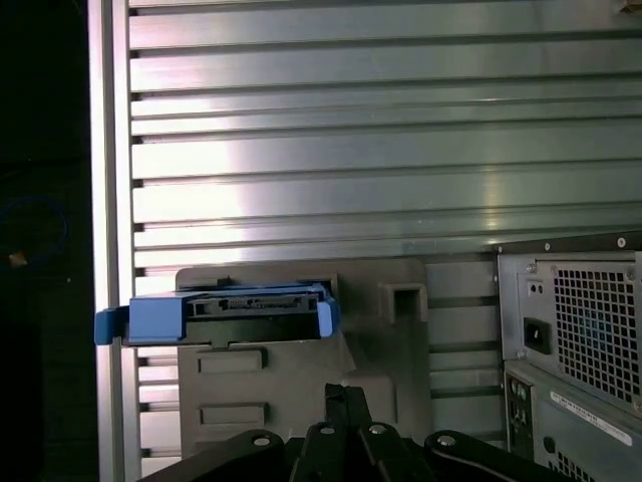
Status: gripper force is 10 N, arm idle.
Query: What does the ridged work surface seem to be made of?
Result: The ridged surface seems to be made of metal, probably aluminum.
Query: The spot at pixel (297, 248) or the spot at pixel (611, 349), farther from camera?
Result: spot at pixel (297, 248)
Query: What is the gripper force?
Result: The gripper force is 10 N.
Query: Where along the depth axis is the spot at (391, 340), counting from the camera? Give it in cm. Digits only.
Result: 34.5
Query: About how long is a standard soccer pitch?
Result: A standard soccer pitch is about 105 meters long.
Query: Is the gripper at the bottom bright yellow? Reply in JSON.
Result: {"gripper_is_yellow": false, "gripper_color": "black"}
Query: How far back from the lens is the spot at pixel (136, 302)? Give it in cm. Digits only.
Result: 19.3
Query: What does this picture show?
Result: A black gripper is above a ridged metal surface holding a grey plastic piece, a part with blue ends, and a metal computer case.
